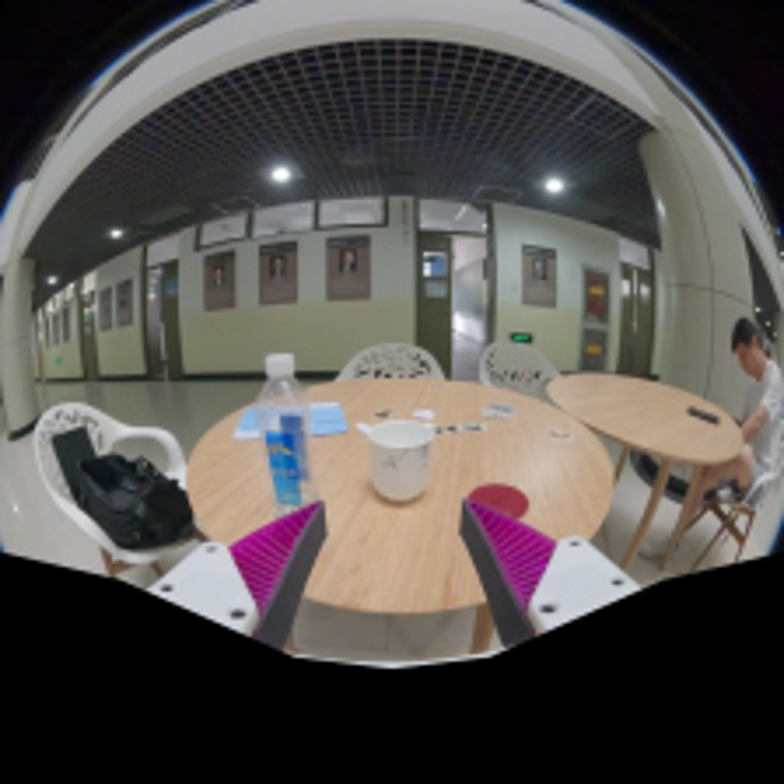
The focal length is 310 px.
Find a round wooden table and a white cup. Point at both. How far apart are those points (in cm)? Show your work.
Round wooden table: at (369, 533), depth ≈ 36.0 cm
White cup: at (400, 456), depth ≈ 39.3 cm
Offset across the image ≈ 10.4 cm
Depth offset = 39.3 − 36.0 = 3.3 cm
Distance = √(offset across the image² + depth offset²) = √(10.4² + 3.3²) = 10.9 cm
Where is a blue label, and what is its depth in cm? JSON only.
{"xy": [285, 425], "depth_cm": 32.0}
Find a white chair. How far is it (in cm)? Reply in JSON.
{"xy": [155, 449], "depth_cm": 202.5}
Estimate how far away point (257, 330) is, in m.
4.19
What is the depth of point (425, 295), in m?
4.36
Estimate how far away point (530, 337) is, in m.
4.41
